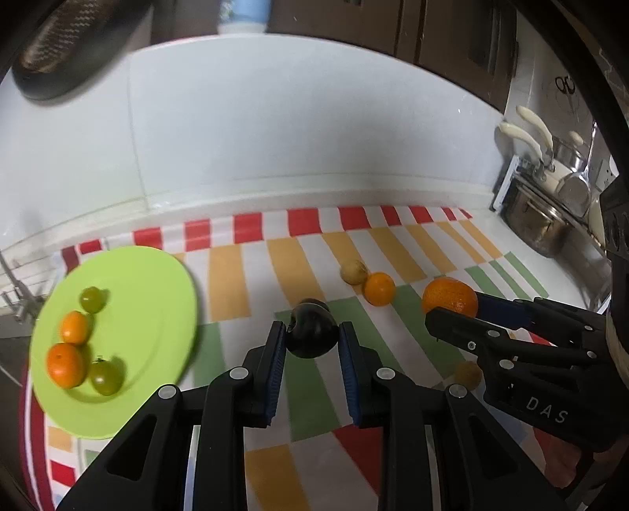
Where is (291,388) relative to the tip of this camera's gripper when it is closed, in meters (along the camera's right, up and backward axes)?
(-0.015, -0.056, -0.034)

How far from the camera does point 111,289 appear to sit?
7.79 inches

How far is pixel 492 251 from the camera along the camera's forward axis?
1.093ft

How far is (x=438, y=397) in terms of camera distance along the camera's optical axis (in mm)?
65

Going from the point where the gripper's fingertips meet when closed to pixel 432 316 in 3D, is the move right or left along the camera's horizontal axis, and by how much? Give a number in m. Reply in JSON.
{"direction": "right", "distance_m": 0.074}

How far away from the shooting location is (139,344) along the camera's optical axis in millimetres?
163

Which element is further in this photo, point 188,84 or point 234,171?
point 234,171

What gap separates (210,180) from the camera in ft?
0.863

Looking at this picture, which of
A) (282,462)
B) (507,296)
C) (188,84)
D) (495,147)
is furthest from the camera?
(495,147)

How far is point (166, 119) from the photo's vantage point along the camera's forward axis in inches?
7.49

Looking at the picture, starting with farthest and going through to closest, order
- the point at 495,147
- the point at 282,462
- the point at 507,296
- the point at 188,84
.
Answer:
1. the point at 495,147
2. the point at 507,296
3. the point at 188,84
4. the point at 282,462

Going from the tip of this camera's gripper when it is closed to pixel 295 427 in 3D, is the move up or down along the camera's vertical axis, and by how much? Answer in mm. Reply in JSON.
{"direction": "down", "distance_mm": 77}

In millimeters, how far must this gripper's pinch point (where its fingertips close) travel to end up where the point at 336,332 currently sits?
18

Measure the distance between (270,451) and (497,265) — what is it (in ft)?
1.312

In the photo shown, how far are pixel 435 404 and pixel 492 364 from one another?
0.040 metres

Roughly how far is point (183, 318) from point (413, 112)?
38.6 centimetres

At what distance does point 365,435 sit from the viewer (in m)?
0.139

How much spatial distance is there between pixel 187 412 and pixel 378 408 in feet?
0.204

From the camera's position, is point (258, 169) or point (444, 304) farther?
point (258, 169)

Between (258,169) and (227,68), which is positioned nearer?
(227,68)

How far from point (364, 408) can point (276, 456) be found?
0.109 m

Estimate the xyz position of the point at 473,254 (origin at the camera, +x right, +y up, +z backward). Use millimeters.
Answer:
(256, 19, -320)

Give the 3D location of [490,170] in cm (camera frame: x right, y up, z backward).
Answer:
(41.9, 22.6, -41.9)

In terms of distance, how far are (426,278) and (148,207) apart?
14.03 inches

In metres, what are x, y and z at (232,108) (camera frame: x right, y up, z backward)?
(-0.087, 0.173, -0.213)

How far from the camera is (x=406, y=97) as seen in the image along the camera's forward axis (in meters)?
0.259

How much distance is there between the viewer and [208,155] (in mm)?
240
